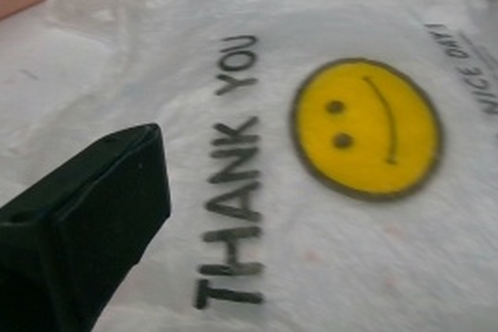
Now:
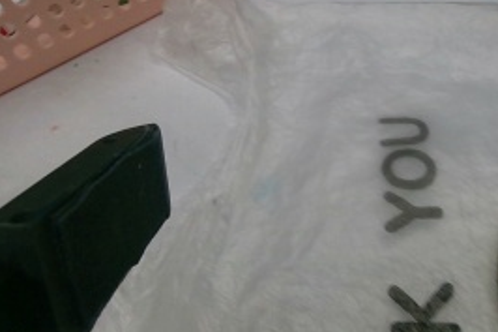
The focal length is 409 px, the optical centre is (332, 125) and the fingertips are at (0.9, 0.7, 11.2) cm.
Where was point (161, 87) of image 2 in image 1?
[53, 42]
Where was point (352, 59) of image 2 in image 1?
[209, 7]
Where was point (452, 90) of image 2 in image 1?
[281, 18]
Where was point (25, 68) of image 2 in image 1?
out of view
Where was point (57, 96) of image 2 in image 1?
out of view
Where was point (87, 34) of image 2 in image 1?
out of view
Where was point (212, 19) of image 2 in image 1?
out of view
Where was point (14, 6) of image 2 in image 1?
out of view
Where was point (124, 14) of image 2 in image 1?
out of view
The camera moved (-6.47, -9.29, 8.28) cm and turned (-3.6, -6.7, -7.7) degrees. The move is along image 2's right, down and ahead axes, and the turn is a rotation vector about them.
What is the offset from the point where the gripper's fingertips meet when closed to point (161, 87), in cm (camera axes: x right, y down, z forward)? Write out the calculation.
Match in image 1: (53, 42)
Lens distortion: small
With the camera's turn undone = (53, 42) rotated by (3.6, 6.7, 7.7) degrees = (128, -10)
Shift in y = -10 - 87 = -97 px
Pixels from centre = -10 - 125 = -135 px
Depth = (focal length * move down - pixels from centre * move ahead) / shift = (409 * (-9.29) - (-135) * 8.28) / (-97) = (-3799.61 - (-1117.8)) / (-97) = -2681.81 / (-97) = 27.6 cm
Right of the camera = (x - centre x) * depth / focal length = (161 - 332) * 27.6 / 409 = -11.5 cm
Down from the camera = (y - centre y) * depth / focal length = (87 - 125) * 27.6 / 409 = -2.6 cm
Offset = (right, down, depth) - fingertips = (-11.5, -2.6, 27.6) - (0.9, 0.7, 11.2) = (-12.4, -3.3, 16.4) cm
Between the fingers? no
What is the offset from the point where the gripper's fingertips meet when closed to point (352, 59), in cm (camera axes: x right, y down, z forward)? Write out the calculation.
Match in image 1: (209, 7)
Lens distortion: small
With the camera's turn undone = (209, 7) rotated by (3.6, 6.7, 7.7) degrees = (276, -30)
Shift in y = -30 - 59 = -89 px
Pixels from centre = -30 - 125 = -155 px
Depth = (focal length * move down - pixels from centre * move ahead) / shift = (409 * (-9.29) - (-155) * 8.28) / (-89) = (-3799.61 - (-1283.4)) / (-89) = -2516.21 / (-89) = 28.3 cm
Right of the camera = (x - centre x) * depth / focal length = (352 - 332) * 28.3 / 409 = 1.4 cm
Down from the camera = (y - centre y) * depth / focal length = (59 - 125) * 28.3 / 409 = -4.6 cm
Offset = (right, down, depth) - fingertips = (1.4, -4.6, 28.3) - (0.9, 0.7, 11.2) = (0.5, -5.3, 17.1) cm
Between the fingers? no
